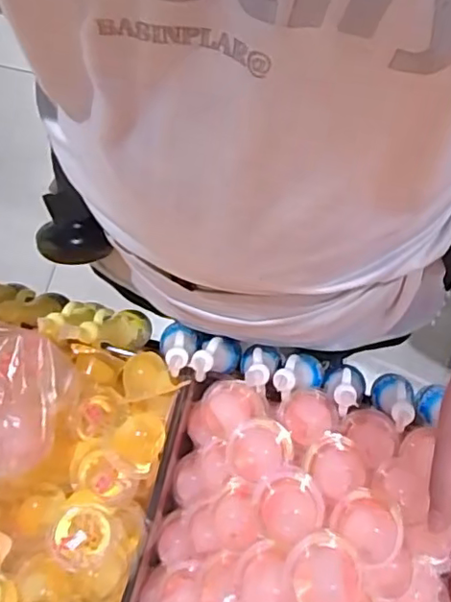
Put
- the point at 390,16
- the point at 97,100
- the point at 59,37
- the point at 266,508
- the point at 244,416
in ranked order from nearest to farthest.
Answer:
the point at 390,16
the point at 59,37
the point at 97,100
the point at 266,508
the point at 244,416

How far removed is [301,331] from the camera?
47.1 centimetres

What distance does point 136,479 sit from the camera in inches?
20.64

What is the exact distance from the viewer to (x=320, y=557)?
0.416 metres

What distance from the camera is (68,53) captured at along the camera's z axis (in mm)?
257

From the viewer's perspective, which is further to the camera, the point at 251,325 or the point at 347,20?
the point at 251,325

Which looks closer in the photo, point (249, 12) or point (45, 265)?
point (249, 12)

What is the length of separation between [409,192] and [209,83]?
124 millimetres

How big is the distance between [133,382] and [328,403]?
0.184 meters

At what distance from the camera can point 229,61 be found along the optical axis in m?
0.228

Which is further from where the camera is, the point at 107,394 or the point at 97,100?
the point at 107,394

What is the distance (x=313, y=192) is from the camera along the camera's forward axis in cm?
29.2

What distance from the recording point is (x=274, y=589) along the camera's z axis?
0.437 metres

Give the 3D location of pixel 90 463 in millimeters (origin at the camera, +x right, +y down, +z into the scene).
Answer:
(-117, 141, 523)

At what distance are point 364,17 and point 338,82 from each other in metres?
0.031

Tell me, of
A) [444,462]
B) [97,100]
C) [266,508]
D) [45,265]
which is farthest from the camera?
[45,265]

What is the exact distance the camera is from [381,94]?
221 millimetres

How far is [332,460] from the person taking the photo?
491mm

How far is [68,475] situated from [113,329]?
0.150 m

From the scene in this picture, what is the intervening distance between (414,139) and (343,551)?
303 mm

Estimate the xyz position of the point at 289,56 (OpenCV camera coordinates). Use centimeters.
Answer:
(2.5, -9.6, 21.2)

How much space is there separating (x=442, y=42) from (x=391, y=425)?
16.16 inches

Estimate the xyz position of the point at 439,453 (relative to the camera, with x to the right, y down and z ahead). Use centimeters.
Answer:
(13.8, 9.7, 36.2)
